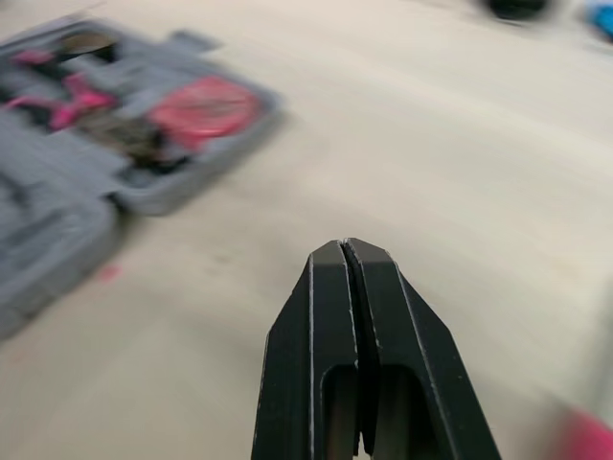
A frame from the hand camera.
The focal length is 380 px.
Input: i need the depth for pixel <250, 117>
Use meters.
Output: 0.252 m
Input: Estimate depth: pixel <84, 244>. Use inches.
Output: 6.9 in
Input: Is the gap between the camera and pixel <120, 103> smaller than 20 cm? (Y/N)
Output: N
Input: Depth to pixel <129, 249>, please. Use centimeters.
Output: 18.4 cm
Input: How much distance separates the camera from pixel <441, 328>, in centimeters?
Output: 6.5 cm
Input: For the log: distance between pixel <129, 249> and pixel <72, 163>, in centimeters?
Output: 7.1 cm
